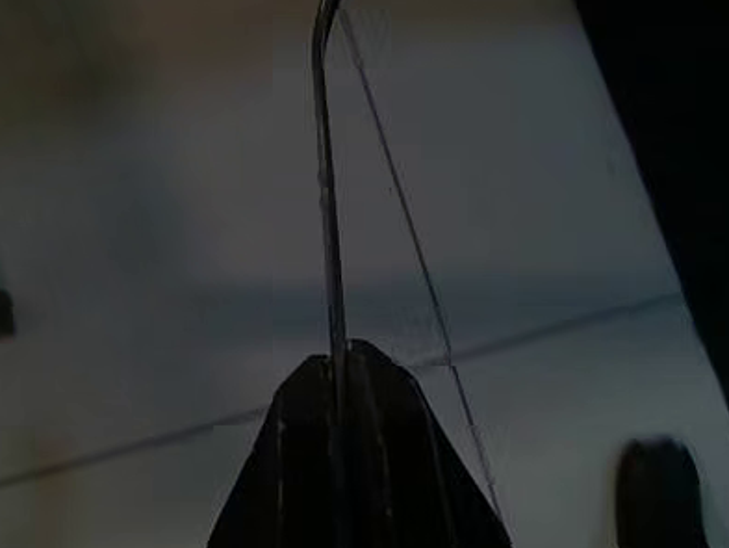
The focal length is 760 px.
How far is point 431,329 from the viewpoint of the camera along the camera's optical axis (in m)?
0.691

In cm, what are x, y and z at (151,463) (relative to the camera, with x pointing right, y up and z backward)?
(-19.0, -16.9, -65.6)

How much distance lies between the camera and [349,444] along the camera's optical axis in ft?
0.278

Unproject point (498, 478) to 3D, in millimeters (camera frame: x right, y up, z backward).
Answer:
(115, -179, -678)

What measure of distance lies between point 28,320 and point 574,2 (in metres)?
0.600

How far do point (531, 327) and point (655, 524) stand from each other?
19.4cm

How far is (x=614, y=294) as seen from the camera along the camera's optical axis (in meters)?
0.706

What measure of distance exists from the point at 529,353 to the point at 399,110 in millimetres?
253

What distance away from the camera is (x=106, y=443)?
2.153 ft

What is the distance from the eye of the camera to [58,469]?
2.134 feet

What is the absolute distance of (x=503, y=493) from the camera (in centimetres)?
67.8

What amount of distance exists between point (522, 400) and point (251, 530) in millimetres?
636

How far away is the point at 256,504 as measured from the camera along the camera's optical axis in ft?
0.257

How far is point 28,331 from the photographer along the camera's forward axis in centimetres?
67.0

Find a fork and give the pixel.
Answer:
(327, 147)
